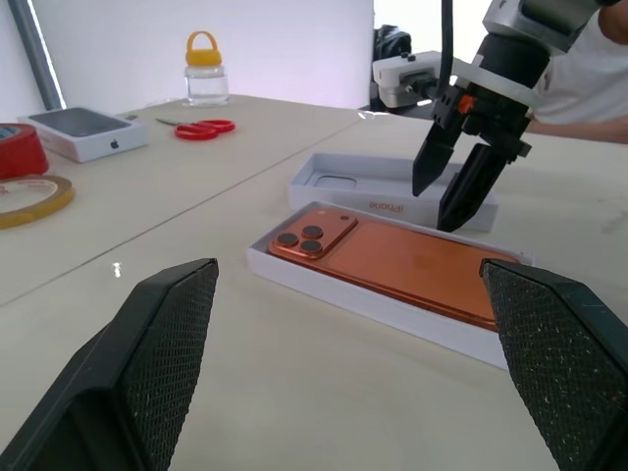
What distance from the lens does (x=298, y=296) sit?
24.7cm

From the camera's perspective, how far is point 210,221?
0.335 m

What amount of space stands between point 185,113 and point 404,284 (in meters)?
0.590

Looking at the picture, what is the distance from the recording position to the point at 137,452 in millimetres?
62

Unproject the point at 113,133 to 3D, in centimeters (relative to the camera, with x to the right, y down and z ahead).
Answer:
(-25.1, -13.1, 48.1)

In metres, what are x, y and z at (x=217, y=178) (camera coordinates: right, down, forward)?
(-0.105, -0.066, 0.421)

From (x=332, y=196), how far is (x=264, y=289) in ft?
0.391

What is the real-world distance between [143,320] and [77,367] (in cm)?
1.2

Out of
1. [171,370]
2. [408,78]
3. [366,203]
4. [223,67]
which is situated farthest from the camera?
[223,67]

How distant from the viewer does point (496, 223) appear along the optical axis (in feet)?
1.066

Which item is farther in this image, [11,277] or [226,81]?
[226,81]

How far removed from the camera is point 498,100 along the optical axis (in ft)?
0.824

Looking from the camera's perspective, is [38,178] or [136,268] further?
[38,178]

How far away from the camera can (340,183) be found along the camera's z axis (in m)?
0.396

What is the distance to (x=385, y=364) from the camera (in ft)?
0.649

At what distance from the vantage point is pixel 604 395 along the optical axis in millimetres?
60

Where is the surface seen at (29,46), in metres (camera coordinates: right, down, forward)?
(-0.545, -0.369, 0.732)

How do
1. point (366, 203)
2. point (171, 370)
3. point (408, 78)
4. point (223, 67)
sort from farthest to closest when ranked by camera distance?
point (223, 67)
point (366, 203)
point (408, 78)
point (171, 370)

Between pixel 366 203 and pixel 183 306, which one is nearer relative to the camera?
pixel 183 306

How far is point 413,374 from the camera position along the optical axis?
192 millimetres

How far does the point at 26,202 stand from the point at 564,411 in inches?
17.36

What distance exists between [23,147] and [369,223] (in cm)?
38.5

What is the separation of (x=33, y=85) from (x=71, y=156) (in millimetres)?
445
